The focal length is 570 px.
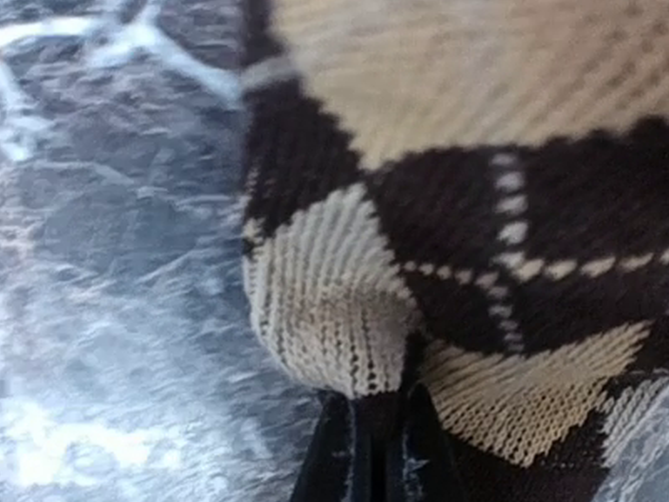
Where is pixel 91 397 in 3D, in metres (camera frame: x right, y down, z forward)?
(-0.047, 0.029, 0.103)

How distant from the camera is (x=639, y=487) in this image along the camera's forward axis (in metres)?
0.100

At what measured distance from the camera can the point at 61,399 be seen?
0.339 feet

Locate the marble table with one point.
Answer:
(37, 230)

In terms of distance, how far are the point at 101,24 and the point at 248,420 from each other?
0.248 feet

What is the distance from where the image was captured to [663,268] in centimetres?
7.5

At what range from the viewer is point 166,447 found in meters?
0.103

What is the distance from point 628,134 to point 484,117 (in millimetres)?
20

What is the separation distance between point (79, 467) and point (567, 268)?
10.0 centimetres

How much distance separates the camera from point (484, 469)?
9.2 centimetres

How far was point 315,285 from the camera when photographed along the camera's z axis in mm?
86

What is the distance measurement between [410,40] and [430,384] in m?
0.053

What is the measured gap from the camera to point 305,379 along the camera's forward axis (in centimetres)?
9.5

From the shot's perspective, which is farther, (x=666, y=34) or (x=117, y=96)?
(x=117, y=96)

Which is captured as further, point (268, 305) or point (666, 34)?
point (268, 305)

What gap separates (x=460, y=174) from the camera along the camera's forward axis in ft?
0.249

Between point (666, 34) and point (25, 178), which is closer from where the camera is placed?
point (666, 34)

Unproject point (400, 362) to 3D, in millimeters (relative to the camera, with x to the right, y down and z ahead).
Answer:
(10, 16, 83)
